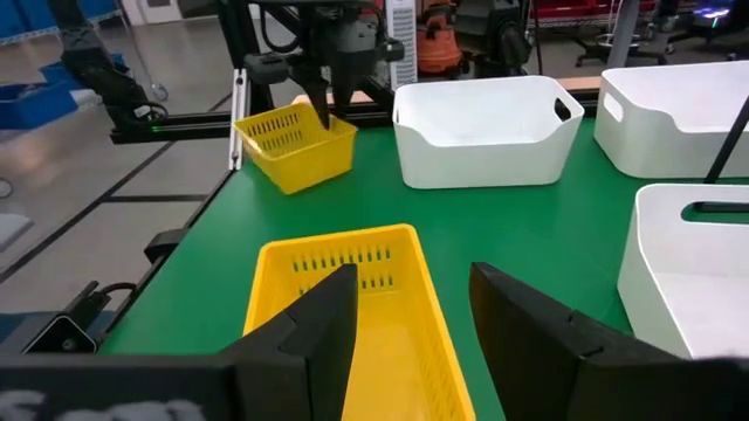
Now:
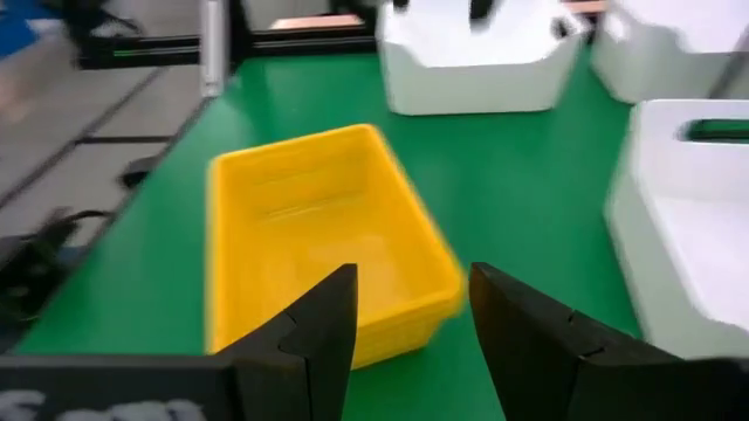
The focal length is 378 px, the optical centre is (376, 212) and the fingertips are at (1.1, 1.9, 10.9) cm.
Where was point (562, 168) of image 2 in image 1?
[570, 240]
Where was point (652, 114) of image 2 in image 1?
[648, 197]
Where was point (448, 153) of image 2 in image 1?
[460, 226]
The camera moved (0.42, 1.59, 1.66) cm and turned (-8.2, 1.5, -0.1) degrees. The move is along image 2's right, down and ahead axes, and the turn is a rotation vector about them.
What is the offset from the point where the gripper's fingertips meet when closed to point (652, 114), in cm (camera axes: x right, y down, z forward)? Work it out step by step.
Match in image 1: (648, 197)
Lens distortion: small
Without the rotation = (648, 197) rotated by (8.2, -1.5, 0.1) degrees = (637, 143)
Disparity in y = 143 - 114 = 29 px
Pixels from centre = 143 - 212 = -69 px
Depth = (focal length * move down - pixels from centre * move ahead) / disparity = (378 * 1.59 - (-69) * 1.66) / 29 = (601.02 - (-114.54)) / 29 = 715.56 / 29 = 24.7 cm
Right of the camera: about 18.3 cm
Down from the camera: about -6.5 cm
From the fingertips = (right, down, depth) - fingertips = (18.3, -6.5, 24.7) - (1.1, 1.9, 10.9) = (17.2, -8.4, 13.8) cm
Would the fingertips close on that exact spot? no
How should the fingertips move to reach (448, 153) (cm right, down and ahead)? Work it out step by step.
Match in image 1: (460, 226)
Lens distortion: small
Without the rotation = (460, 226) rotated by (8.2, -1.5, 0.1) degrees = (450, 172)
Disparity in y = 172 - 153 = 19 px
Pixels from centre = 172 - 212 = -40 px
Depth = (focal length * move down - pixels from centre * move ahead) / disparity = (378 * 1.59 - (-40) * 1.66) / 19 = (601.02 - (-66.4)) / 19 = 667.42 / 19 = 35.1 cm
Right of the camera = (x - centre x) * depth / focal length = (448 - 376) * 35.1 / 378 = 6.7 cm
Down from the camera = (y - centre y) * depth / focal length = (153 - 212) * 35.1 / 378 = -5.5 cm
From the fingertips = (right, down, depth) - fingertips = (6.7, -5.5, 35.1) - (1.1, 1.9, 10.9) = (5.6, -7.4, 24.2) cm
Would the fingertips close on that exact spot? no
